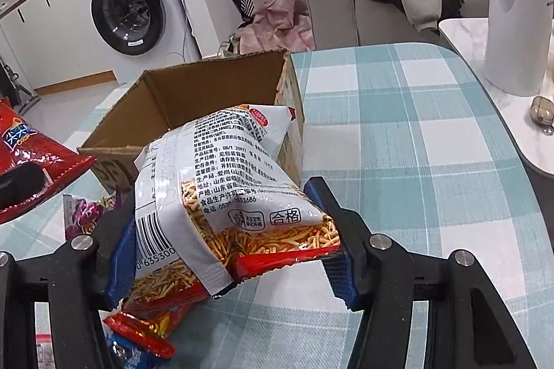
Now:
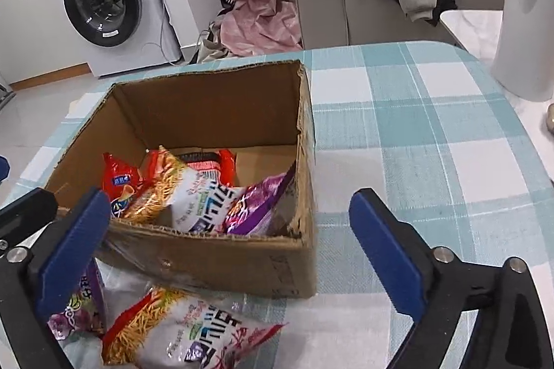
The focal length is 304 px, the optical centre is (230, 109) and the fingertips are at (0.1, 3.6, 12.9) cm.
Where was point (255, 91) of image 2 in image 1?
[255, 73]
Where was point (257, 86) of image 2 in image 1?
[253, 69]
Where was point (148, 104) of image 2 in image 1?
[171, 86]
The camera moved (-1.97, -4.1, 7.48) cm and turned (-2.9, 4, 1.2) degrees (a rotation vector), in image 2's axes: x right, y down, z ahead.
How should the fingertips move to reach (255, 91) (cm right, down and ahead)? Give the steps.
Match in image 1: (255, 73)
Lens distortion: small
With the camera's turn undone = (255, 73) rotated by (2.9, -4, -1.2) degrees = (233, 57)
Parallax in y = 57 - 91 = -34 px
Pixels from centre = 57 - 109 = -52 px
Depth = (focal length * move down - pixels from centre * move ahead) / parallax = (304 * (-4.1) - (-52) * 7.48) / (-34) = (-1246.4 - (-388.96)) / (-34) = -857.44 / (-34) = 25.2 cm
Right of the camera = (x - centre x) * depth / focal length = (255 - 230) * 25.2 / 304 = 2.1 cm
Down from the camera = (y - centre y) * depth / focal length = (91 - 109) * 25.2 / 304 = -1.5 cm
From the fingertips = (right, down, depth) - fingertips = (2.1, -1.5, 25.2) - (0.1, 3.6, 12.9) = (2.0, -5.1, 12.3) cm
Between the fingers? no
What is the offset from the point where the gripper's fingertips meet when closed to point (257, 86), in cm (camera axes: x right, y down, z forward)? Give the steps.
Match in image 1: (253, 69)
Lens distortion: small
With the camera's turn undone = (253, 69) rotated by (2.9, -4, -1.2) degrees = (231, 53)
Parallax in y = 53 - 86 = -33 px
Pixels from centre = 53 - 109 = -56 px
Depth = (focal length * move down - pixels from centre * move ahead) / parallax = (304 * (-4.1) - (-56) * 7.48) / (-33) = (-1246.4 - (-418.88)) / (-33) = -827.52 / (-33) = 25.1 cm
Right of the camera = (x - centre x) * depth / focal length = (257 - 230) * 25.1 / 304 = 2.2 cm
Down from the camera = (y - centre y) * depth / focal length = (86 - 109) * 25.1 / 304 = -1.9 cm
From the fingertips = (right, down, depth) - fingertips = (2.2, -1.9, 25.1) - (0.1, 3.6, 12.9) = (2.1, -5.5, 12.2) cm
Between the fingers? no
